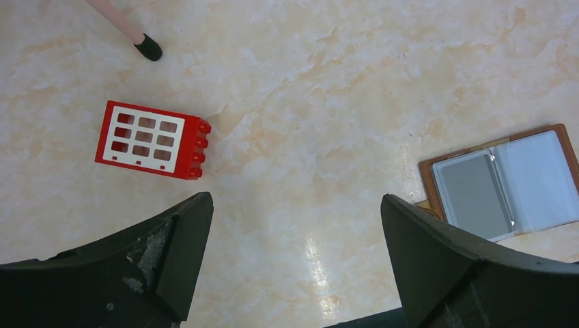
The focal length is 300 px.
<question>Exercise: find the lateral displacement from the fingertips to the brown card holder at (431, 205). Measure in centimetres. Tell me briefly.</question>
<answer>14.7cm right to line up with the brown card holder.</answer>
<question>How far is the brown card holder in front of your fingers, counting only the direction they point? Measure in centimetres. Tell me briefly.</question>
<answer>Approx. 8.9cm.</answer>
